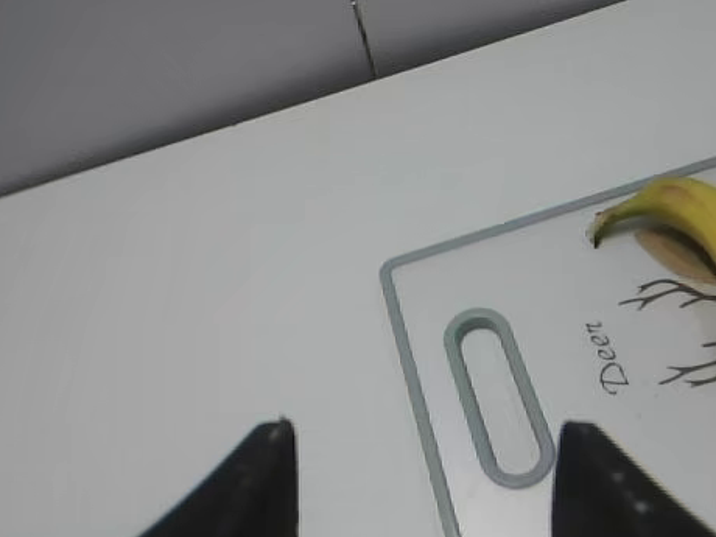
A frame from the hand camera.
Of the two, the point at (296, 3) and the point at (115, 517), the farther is the point at (296, 3).
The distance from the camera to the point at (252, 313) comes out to fifty-two centimetres.
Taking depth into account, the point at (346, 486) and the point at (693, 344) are twenty-one centimetres apart.
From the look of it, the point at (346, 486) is forty-three centimetres from the camera.
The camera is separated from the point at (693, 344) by forty-one centimetres.
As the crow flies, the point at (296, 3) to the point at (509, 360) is thirty-three centimetres.
